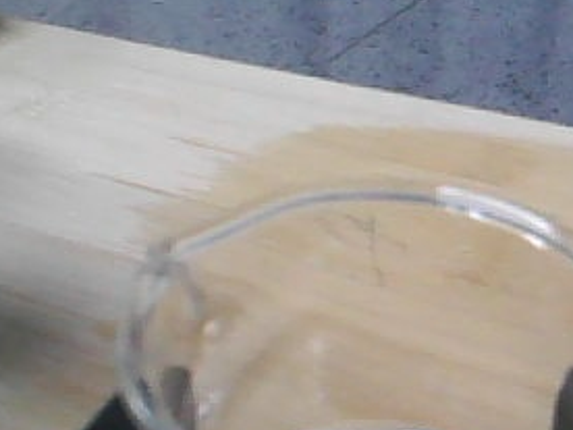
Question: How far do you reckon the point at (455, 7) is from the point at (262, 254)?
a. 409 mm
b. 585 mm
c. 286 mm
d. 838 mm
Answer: c

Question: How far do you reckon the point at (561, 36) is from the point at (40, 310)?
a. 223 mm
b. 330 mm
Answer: a

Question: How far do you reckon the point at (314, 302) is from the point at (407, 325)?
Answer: 13 mm.

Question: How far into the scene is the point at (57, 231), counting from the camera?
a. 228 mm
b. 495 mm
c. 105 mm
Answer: a

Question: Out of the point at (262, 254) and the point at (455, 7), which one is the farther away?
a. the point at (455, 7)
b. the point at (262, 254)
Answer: a

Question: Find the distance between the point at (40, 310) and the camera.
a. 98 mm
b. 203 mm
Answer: b

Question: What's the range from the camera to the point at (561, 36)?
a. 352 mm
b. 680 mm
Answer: a

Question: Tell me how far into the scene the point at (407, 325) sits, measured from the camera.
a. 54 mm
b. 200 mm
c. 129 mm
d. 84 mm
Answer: c

